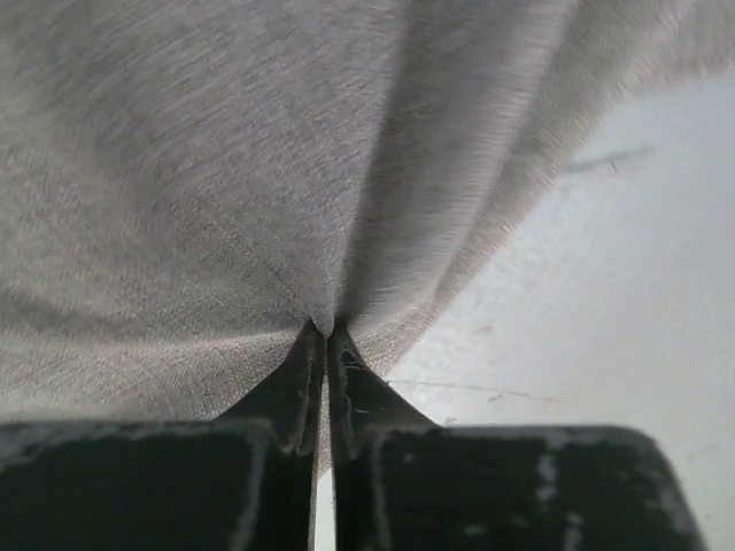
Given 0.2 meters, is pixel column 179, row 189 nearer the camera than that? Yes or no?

Yes.

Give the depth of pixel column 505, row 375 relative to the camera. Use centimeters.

18.3 centimeters.

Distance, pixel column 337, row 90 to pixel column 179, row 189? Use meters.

0.044 meters.

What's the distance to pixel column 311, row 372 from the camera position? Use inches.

4.0 inches.

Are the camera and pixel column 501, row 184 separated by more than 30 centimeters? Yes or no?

No.

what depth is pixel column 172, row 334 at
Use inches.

5.5 inches.

